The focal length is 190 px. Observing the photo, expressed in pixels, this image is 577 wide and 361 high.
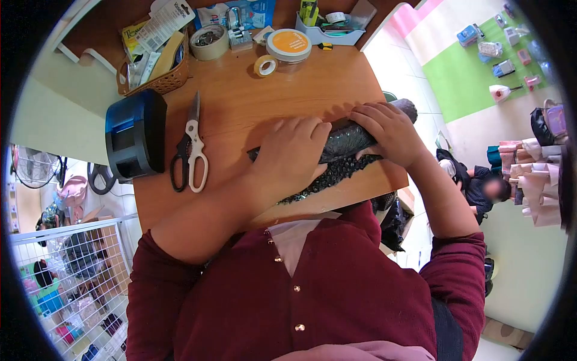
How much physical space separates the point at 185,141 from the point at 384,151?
0.36 meters

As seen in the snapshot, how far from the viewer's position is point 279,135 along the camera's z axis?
0.794 ft

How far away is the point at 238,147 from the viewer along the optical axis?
1.052ft

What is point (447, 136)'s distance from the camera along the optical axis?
123.0 cm

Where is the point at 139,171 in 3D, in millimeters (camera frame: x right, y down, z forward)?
(-282, -29, 261)

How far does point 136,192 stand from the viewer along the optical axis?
0.945ft

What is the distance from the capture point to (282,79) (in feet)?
1.12

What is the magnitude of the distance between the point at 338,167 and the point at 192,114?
0.30 meters

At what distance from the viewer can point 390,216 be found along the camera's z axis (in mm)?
770

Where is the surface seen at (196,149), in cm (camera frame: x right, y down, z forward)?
(-17.0, -6.8, 30.1)

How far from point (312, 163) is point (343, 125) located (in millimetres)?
100

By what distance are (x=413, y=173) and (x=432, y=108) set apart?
159.7 centimetres

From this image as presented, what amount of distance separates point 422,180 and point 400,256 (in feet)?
3.90

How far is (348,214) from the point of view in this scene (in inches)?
18.16

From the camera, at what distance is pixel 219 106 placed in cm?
31.8

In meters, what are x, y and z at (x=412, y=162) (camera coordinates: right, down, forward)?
(0.213, -0.043, 0.270)

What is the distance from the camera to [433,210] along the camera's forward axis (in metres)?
0.27
